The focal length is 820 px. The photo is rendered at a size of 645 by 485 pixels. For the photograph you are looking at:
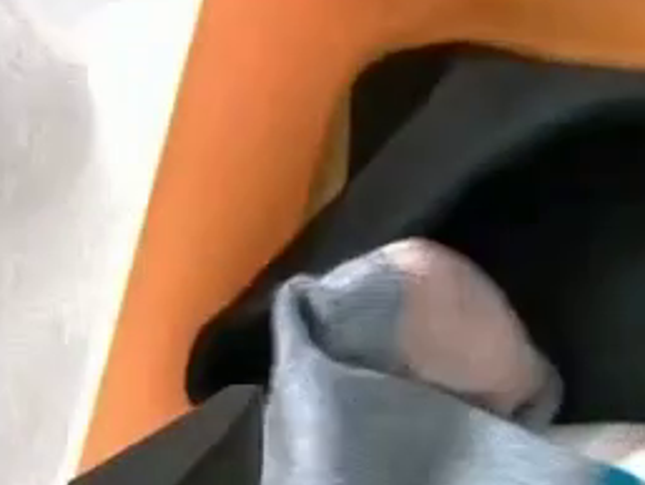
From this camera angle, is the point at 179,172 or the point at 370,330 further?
the point at 179,172

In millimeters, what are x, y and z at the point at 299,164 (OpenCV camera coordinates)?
(-5, -20, 213)

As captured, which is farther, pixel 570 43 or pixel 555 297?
pixel 570 43

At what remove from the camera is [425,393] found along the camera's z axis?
141 mm

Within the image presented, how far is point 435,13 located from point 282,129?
0.156 feet

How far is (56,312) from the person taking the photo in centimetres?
124.7

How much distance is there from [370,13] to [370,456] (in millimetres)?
114

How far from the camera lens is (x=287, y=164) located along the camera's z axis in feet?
0.687

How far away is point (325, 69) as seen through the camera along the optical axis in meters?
0.210

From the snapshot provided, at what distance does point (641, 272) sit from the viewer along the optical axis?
15.4cm

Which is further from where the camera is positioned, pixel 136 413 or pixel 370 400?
pixel 136 413

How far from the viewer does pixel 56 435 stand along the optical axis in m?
1.225

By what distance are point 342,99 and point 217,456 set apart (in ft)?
0.483

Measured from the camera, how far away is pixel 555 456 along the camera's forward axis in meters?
0.134

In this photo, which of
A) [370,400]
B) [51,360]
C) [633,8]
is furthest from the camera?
[51,360]

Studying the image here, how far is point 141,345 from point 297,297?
0.163ft

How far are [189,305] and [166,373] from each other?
16mm

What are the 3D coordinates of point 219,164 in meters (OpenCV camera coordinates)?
(-0.023, -0.017, 0.189)

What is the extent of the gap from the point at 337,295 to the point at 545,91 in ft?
0.192

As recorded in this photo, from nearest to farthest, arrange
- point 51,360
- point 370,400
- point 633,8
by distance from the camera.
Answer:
point 370,400
point 633,8
point 51,360

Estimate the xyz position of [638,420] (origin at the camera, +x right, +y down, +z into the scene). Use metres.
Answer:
(0.062, 0.035, 0.151)

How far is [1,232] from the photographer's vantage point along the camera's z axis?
4.241ft

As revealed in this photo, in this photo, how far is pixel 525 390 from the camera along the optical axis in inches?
6.04
